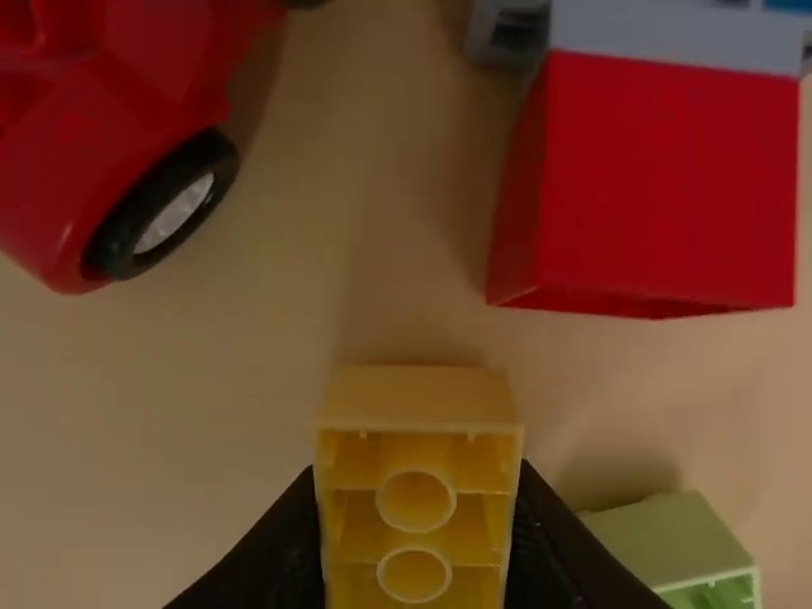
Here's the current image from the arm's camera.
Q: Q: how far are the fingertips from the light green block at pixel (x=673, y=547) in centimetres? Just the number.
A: 4.7
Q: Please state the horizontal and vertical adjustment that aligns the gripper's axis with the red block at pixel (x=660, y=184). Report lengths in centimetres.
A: right: 2.9, up: 6.0
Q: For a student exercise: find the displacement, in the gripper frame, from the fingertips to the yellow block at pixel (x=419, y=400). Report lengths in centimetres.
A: left: 0.0, up: 2.4, back: 0.5
